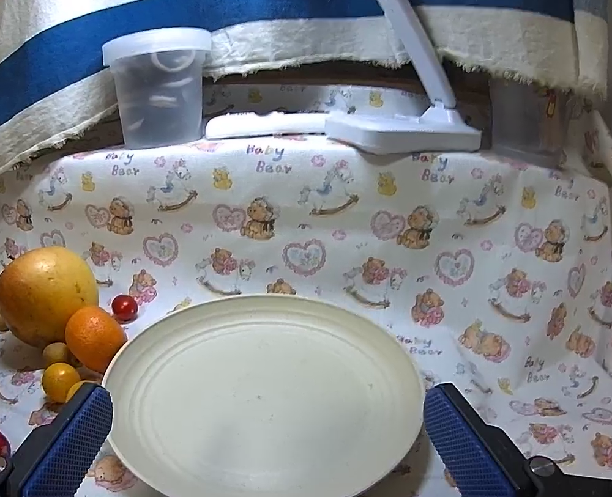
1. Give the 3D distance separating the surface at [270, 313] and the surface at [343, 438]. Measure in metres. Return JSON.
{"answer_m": 0.131}
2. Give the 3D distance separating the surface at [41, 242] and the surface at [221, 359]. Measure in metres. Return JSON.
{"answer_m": 0.254}
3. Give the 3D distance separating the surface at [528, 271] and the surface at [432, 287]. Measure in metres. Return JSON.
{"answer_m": 0.091}
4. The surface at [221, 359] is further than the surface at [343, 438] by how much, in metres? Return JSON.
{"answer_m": 0.062}
